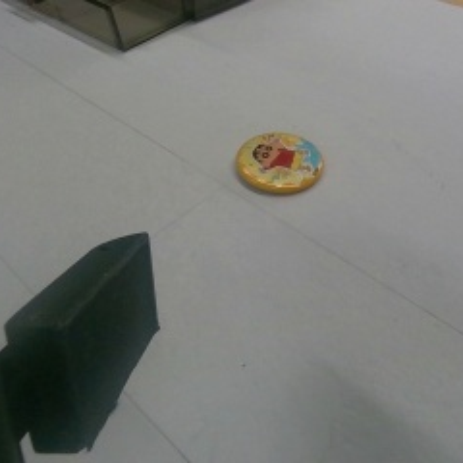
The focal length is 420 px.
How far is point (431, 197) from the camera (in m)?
0.208
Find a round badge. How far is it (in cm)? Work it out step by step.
Location: (278, 161)
Opposite edges: (236, 163), (323, 163)
Size in the image = 323 - 236 = 87 px
Real size ≈ 4.4 cm
Distance from the camera = focal length * real size / size in the image = 420 * 4.4 / 87 = 21.2 cm
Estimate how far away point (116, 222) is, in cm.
19.2
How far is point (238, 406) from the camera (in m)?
0.142
